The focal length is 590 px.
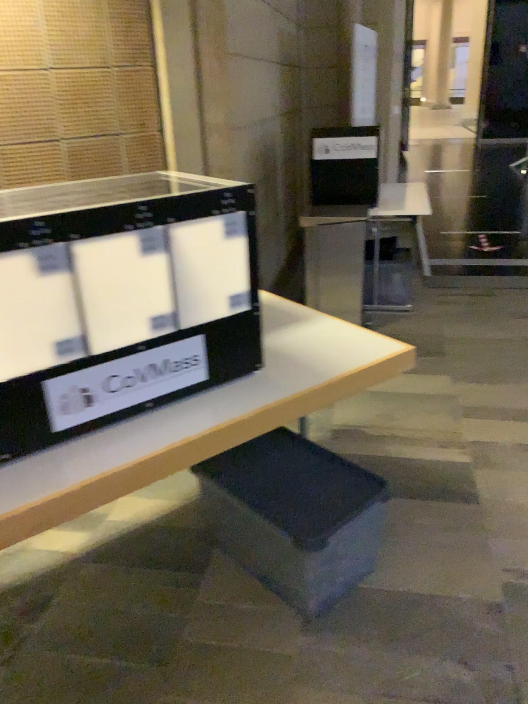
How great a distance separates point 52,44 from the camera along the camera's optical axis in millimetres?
2164

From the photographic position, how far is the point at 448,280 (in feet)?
15.6

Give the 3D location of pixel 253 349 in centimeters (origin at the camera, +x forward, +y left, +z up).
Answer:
(162, 3, -1)

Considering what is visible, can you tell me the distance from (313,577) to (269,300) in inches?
37.9

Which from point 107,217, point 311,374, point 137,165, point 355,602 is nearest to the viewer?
point 107,217

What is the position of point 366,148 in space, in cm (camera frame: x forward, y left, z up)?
(390, -68, 130)

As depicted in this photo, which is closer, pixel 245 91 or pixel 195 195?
pixel 195 195

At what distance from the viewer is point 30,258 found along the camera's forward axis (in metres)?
1.20

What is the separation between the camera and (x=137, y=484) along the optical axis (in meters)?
1.34

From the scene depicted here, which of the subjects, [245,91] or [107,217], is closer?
[107,217]

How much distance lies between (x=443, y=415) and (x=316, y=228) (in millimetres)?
1442

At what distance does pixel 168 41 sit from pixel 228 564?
205 centimetres

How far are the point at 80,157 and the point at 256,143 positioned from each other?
2.07m

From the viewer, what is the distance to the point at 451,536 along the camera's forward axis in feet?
6.77

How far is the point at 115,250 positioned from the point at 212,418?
18.0 inches

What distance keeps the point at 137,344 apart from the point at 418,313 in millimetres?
3021

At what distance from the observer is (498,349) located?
345cm

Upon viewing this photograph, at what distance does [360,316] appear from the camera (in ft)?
13.0

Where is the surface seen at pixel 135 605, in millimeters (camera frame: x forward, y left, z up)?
(1849, 403, -820)

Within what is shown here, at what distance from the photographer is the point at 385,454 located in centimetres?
256

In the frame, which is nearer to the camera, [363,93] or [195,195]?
[195,195]

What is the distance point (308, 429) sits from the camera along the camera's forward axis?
264cm

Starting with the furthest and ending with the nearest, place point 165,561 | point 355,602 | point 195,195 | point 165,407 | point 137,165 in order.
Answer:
1. point 137,165
2. point 165,561
3. point 355,602
4. point 165,407
5. point 195,195
